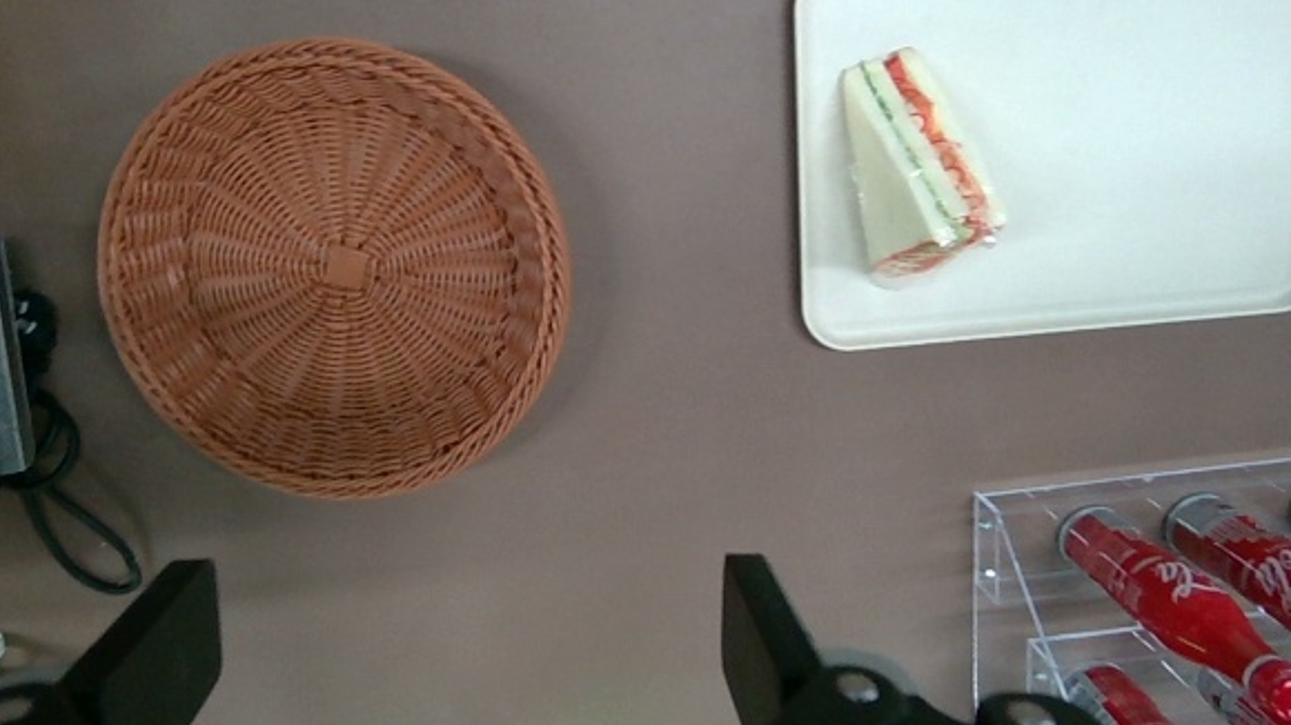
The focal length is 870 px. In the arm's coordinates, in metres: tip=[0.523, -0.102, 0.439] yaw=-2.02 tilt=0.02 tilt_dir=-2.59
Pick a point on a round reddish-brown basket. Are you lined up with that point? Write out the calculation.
Round reddish-brown basket: at (334, 250)
Spot straight below the gripper: (552, 255)
Gap right in the picture ≈ -0.144 m
Gap up in the picture ≈ -0.001 m
Picture right, in the arm's axes = (cos(yaw), sin(yaw)) = (cos(-2.02), sin(-2.02)) = (-0.434, -0.901)
Picture up, in the arm's axes = (-sin(yaw), cos(yaw)) = (0.901, -0.434)
Move = gap right · picture right + gap up · picture up = -0.144 · (-0.434, -0.901) + (-0.001) · (0.901, -0.434) = (0.062, 0.130) m
Goal = tip + move = (0.523, -0.102) + (0.062, 0.130) = (0.585, 0.028) m
Length of the move = √(0.062² + 0.130²) = 0.144 m
Lined up (within 0.02 m)? 0.144 ≥ 0.02, so no
